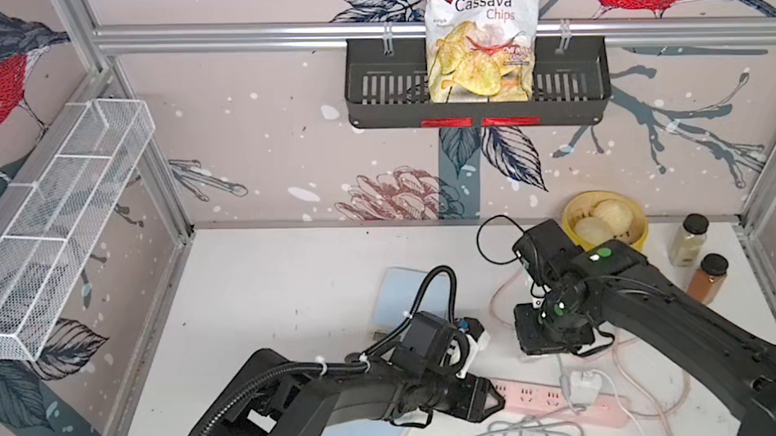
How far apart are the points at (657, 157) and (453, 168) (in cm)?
40.6
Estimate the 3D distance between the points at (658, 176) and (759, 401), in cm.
82.4
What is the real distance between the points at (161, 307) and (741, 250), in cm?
115.7
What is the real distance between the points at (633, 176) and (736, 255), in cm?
25.6
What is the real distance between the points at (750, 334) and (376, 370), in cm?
42.6
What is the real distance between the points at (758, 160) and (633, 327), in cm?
79.6
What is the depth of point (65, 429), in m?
0.90
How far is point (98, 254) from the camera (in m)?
1.00
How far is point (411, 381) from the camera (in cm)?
74.1
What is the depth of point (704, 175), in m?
1.23
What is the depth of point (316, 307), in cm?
108.7
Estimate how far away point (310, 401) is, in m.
0.53
